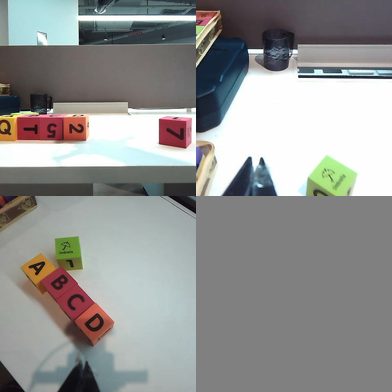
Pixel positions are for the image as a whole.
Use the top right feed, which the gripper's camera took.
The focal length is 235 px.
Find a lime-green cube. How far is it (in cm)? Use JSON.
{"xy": [330, 177], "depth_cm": 32.9}
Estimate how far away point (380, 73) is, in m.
0.65
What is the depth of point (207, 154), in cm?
37.9
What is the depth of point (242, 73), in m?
0.60
